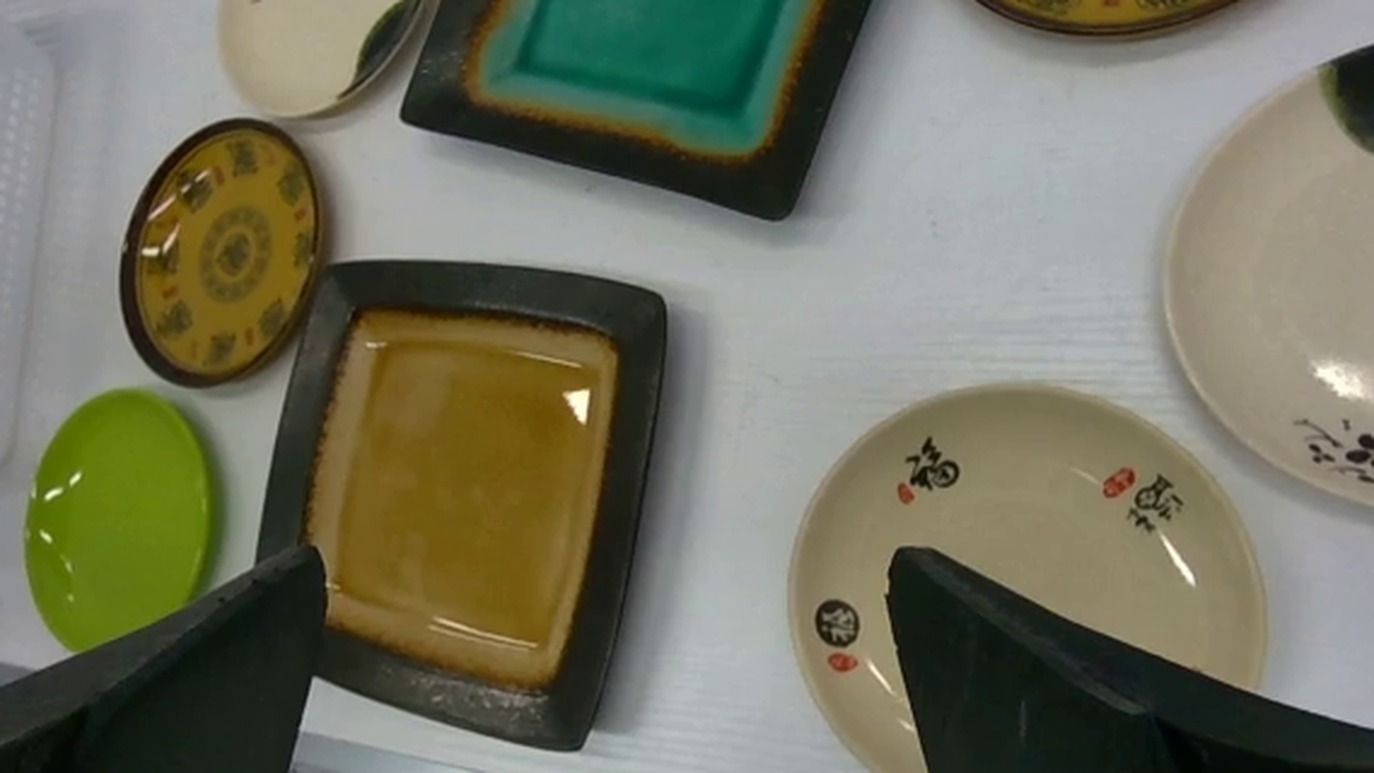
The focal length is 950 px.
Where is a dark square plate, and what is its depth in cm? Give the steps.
Position in the image: (411, 445)
Endpoints: (415, 711), (496, 266)
Apparent size = sqrt((496 - 415)^2 + (711 - 266)^2) = 452 px
Physical size: about 19.9 cm
Distance from the camera = focal length * physical size / apparent size = 950 * 19.9 / 452 = 41.8 cm
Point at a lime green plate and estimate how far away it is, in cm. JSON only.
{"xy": [121, 506], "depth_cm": 53.4}
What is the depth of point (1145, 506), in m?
0.313
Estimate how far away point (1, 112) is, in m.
0.577
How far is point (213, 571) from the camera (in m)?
0.505
